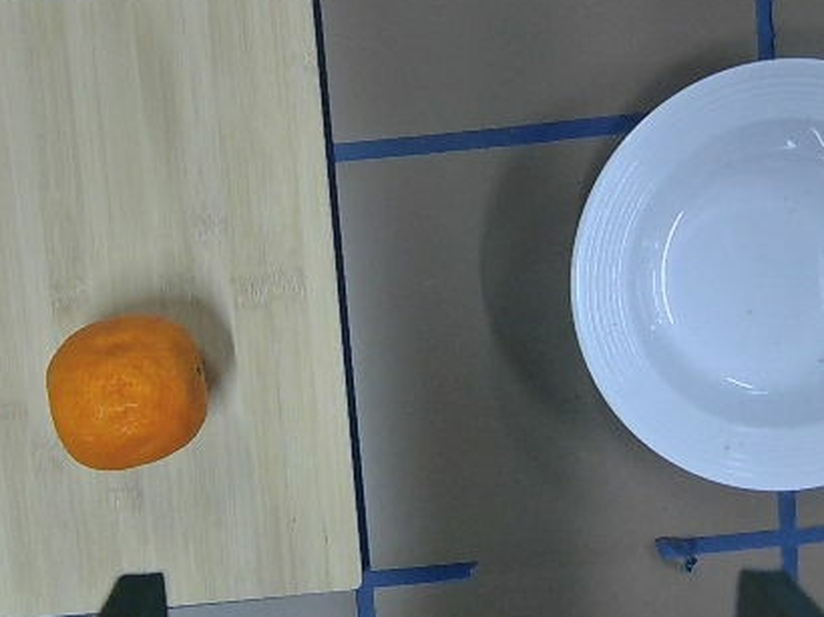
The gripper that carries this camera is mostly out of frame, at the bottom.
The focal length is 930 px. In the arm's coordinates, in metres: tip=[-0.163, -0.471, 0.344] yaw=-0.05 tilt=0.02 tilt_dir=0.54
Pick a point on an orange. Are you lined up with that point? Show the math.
Orange: pixel (127, 374)
Spot straight below the gripper: (386, 305)
Error right in the picture: about -0.123 m
Error up in the picture: about -0.020 m
Picture right, in the arm's axes = (cos(yaw), sin(yaw)) = (cos(-0.05), sin(-0.05)) = (0.999, -0.050)
Picture up, in the arm's axes = (-sin(yaw), cos(yaw)) = (0.050, 0.999)
Move = error right * picture right + error up * picture up = -0.123 * (0.999, -0.050) + (-0.020) * (0.050, 0.999) = (-0.124, -0.014) m
Goal = tip + move = (-0.163, -0.471) + (-0.124, -0.014) = (-0.287, -0.485) m
Distance to move = sqrt((-0.124)^2 + (-0.014)^2) = 0.125 m
Lined up (within 0.02 m)? 0.125 >= 0.02, so no
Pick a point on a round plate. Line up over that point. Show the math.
Round plate: pixel (788, 254)
Spot straight below the gripper: (386, 305)
Error right in the picture: about 0.220 m
Error up in the picture: about 0.026 m
Picture right, in the arm's axes = (cos(yaw), sin(yaw)) = (cos(-0.05), sin(-0.05)) = (0.999, -0.050)
Picture up, in the arm's axes = (-sin(yaw), cos(yaw)) = (0.050, 0.999)
Move = error right * picture right + error up * picture up = 0.220 * (0.999, -0.050) + 0.026 * (0.050, 0.999) = (0.221, 0.015) m
Goal = tip + move = (-0.163, -0.471) + (0.221, 0.015) = (0.058, -0.456) m
Distance to move = sqrt(0.221^2 + 0.015^2) = 0.222 m
Lined up already (within 0.02 m)? 0.222 >= 0.02, so no
